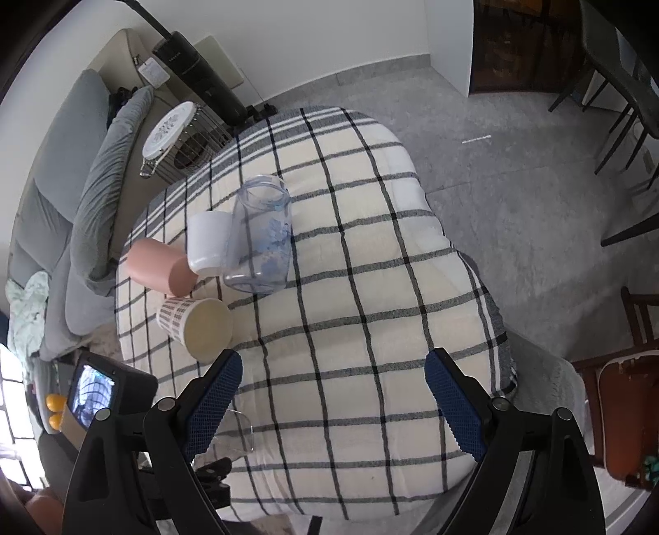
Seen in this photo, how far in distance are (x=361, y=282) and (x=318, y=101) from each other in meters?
1.14

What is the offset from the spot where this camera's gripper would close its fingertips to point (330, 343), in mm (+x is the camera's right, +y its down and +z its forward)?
(-4, 25, 122)

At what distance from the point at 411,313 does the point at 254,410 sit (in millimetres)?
204

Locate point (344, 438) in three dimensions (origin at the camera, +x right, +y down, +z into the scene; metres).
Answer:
(0.011, 0.158, 0.224)

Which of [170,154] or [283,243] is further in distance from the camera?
[170,154]

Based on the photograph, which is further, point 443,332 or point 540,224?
point 540,224

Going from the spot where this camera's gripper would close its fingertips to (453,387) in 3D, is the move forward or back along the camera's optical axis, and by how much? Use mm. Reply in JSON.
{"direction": "back", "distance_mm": 49}

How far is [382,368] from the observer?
9.14 inches

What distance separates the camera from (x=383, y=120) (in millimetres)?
873

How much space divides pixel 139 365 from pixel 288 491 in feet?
1.04

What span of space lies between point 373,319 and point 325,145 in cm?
23.7

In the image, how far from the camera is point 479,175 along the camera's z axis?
2.367 feet

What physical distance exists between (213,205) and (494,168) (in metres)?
0.89

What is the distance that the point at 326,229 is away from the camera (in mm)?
281

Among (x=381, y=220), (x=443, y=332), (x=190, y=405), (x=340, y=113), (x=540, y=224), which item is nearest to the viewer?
(x=190, y=405)

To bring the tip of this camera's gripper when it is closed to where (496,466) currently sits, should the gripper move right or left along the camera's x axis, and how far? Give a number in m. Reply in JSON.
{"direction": "right", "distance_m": 0.041}

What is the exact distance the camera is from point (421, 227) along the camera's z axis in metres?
0.25

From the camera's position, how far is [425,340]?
22.7cm

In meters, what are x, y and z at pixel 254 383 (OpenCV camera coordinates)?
(-0.089, 0.114, 0.264)

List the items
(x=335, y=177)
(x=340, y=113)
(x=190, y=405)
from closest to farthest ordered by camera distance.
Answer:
1. (x=190, y=405)
2. (x=335, y=177)
3. (x=340, y=113)

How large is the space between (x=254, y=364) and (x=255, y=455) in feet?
0.38

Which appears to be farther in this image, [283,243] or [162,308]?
[162,308]

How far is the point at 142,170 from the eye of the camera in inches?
17.36

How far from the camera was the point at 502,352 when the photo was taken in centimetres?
20.3

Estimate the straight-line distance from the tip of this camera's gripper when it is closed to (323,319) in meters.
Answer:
0.13

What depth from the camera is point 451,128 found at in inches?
30.97

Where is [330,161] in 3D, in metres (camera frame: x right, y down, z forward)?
(-0.004, -0.156, 0.300)
